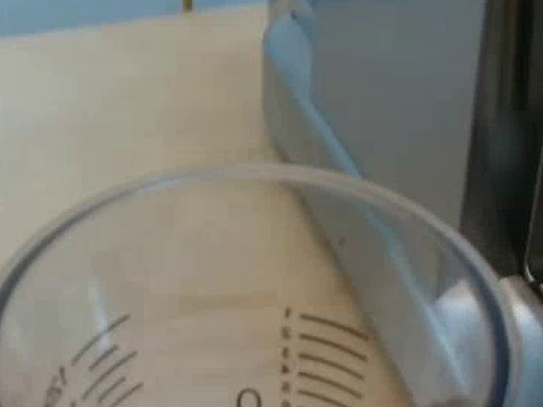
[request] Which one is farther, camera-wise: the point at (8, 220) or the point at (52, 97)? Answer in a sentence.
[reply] The more distant is the point at (52, 97).
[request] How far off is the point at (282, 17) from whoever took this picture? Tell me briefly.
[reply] Maybe 37.6 cm.
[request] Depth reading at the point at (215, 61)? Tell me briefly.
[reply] Estimated at 45.8 cm.
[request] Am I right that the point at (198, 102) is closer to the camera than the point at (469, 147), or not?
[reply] no
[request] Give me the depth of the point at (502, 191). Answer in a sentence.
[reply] It's 22.3 cm away.
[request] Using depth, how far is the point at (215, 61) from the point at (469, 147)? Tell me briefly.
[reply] About 25.9 cm.
